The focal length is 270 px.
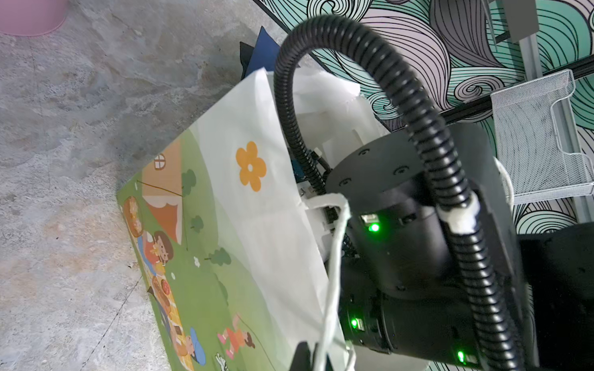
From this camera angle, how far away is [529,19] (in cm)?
41.4

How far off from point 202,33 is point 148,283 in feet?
1.18

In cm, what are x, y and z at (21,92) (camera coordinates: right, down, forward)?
(-26.8, -8.4, 27.9)

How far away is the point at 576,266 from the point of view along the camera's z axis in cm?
11.2

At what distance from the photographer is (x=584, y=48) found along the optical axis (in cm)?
61.3

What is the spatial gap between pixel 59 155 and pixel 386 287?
1.104 ft

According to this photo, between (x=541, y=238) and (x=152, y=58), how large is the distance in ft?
1.46

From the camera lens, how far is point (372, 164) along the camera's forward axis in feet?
0.42

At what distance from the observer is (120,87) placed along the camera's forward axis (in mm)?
343

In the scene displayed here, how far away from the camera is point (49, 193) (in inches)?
10.84

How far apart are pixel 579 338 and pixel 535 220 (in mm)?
711

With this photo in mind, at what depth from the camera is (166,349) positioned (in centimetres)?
30.4

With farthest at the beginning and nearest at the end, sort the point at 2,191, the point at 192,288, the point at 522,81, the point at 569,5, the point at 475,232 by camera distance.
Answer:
1. the point at 522,81
2. the point at 569,5
3. the point at 2,191
4. the point at 192,288
5. the point at 475,232

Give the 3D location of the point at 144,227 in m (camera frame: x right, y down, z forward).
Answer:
(-0.143, 0.038, 0.259)

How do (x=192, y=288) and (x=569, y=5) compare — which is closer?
(x=192, y=288)

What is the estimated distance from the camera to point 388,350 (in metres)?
0.15

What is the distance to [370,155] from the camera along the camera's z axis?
0.449ft

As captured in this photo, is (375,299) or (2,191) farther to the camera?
(2,191)

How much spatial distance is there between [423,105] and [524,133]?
0.74 meters

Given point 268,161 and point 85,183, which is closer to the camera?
point 268,161

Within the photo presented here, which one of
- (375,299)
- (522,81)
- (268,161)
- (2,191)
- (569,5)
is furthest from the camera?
(522,81)

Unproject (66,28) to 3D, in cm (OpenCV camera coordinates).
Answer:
(-25.5, -16.2, 31.8)

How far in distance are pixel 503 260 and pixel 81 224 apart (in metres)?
0.35
